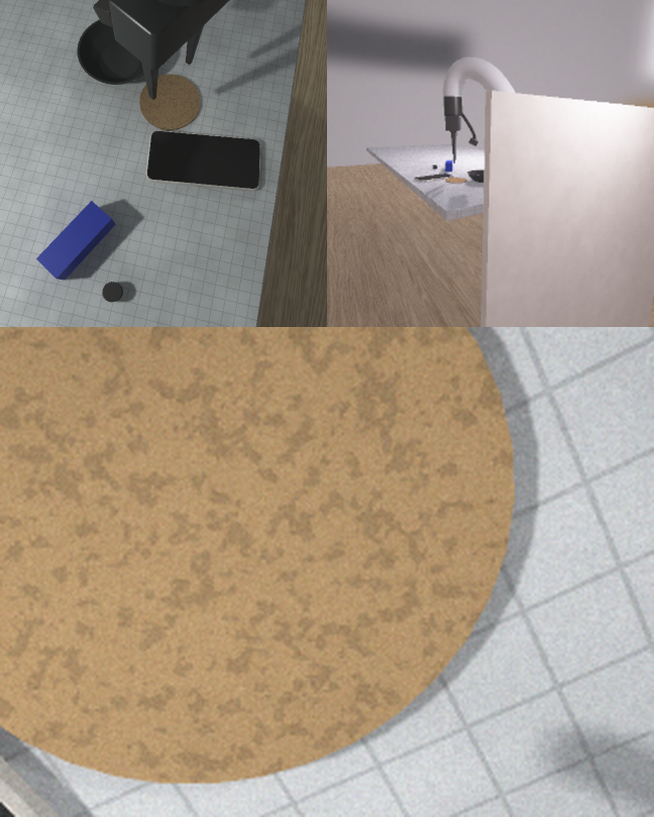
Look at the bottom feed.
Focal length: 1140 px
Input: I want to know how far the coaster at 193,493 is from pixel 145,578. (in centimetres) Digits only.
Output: 1.5
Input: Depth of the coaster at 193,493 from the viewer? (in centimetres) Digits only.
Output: 15.7
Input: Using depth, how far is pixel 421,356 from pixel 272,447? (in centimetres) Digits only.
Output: 2.3
